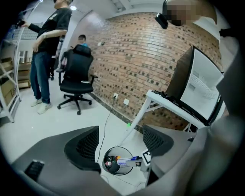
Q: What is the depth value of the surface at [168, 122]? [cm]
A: 73.0 centimeters.
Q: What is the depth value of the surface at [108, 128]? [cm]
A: 84.9 centimeters.
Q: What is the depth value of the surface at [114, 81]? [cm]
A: 110.9 centimeters.
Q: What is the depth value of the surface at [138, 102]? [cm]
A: 93.3 centimeters.
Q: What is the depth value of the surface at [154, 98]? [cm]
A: 26.0 centimeters.
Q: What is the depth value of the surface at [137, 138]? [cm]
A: 82.8 centimeters.
